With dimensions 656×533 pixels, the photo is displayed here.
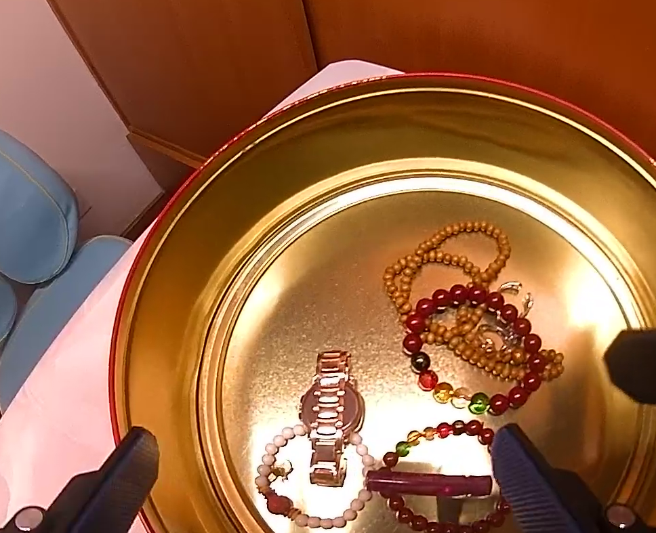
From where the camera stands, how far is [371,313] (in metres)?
0.22

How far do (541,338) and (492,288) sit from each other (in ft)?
0.13

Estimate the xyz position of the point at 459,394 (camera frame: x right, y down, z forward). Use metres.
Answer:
(0.065, 0.062, 0.192)

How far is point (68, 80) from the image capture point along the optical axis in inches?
32.80

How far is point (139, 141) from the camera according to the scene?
3.396ft

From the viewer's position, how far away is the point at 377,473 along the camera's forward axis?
0.564 ft

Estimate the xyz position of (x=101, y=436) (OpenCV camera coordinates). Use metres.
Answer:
(-0.142, 0.102, 0.215)

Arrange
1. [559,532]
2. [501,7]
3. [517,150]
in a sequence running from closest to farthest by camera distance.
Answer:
1. [559,532]
2. [517,150]
3. [501,7]

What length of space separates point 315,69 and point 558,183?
36.0 cm

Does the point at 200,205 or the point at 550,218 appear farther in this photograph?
the point at 550,218

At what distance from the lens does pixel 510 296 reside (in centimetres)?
21.4

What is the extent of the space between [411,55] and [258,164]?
0.28 metres

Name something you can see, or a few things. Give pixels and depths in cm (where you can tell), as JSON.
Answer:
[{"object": "tan bead necklace", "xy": [463, 250]}, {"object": "dark red bracelet", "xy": [450, 527]}, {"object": "white bead bracelet", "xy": [328, 521]}, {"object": "purple bar", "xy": [428, 482], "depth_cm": 16.7}, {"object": "rose-gold watch", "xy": [331, 414], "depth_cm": 18.7}]

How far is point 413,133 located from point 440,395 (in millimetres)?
148

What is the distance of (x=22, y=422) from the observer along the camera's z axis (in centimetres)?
22.7

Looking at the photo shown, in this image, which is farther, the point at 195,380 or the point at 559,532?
the point at 195,380

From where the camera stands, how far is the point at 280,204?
24.4 centimetres

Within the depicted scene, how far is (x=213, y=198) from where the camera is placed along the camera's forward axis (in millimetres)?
203
